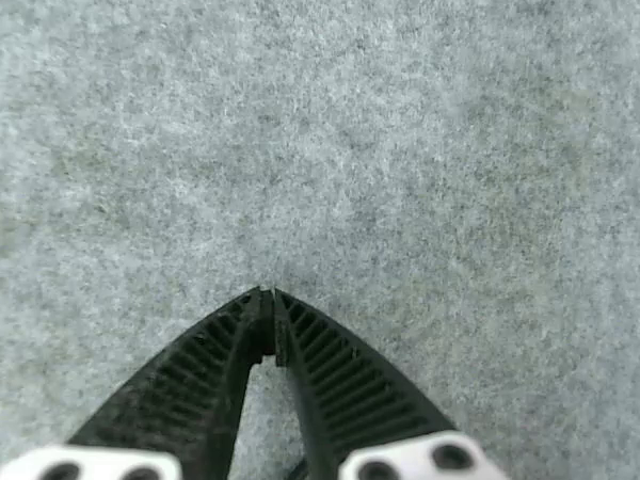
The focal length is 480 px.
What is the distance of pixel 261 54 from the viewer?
13.4cm

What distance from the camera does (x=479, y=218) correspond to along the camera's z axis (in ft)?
0.451

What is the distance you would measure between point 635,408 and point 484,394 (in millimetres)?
44

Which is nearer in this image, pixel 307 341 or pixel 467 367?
pixel 307 341

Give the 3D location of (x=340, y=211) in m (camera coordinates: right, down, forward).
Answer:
(0.006, -0.008, 0.134)

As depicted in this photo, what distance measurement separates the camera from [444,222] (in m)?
0.136

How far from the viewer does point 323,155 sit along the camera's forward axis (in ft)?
0.441

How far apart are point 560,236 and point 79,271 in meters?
0.132

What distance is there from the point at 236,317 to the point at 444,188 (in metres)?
0.068

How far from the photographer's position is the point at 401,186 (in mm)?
136

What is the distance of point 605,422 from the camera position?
5.40 inches

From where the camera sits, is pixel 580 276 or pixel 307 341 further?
pixel 580 276

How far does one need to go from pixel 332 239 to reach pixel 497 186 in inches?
1.94

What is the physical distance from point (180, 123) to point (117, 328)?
0.188 feet

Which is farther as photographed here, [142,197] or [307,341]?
[142,197]

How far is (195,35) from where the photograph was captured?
0.437ft

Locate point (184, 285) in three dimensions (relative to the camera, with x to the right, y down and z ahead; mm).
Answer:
(-36, 12, 129)

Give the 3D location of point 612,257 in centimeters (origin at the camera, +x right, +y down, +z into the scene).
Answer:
(8.3, 0.5, 14.0)

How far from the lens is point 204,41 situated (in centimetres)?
13.3

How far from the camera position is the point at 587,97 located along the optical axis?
0.142 meters
